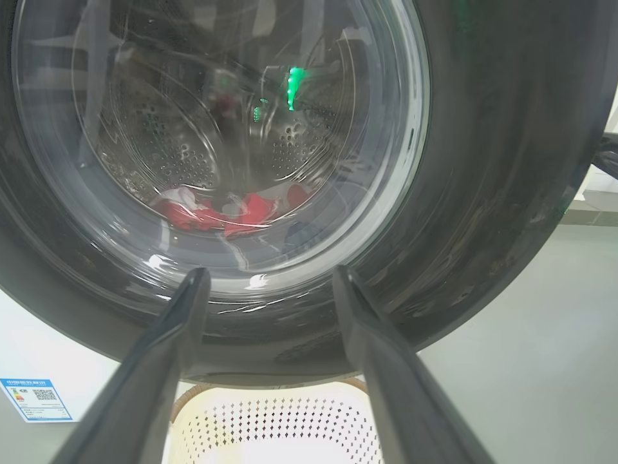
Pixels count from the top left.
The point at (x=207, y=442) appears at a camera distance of 42.7 centimeters.
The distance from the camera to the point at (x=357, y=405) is 44.3 centimeters.
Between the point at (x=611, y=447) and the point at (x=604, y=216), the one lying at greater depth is the point at (x=604, y=216).
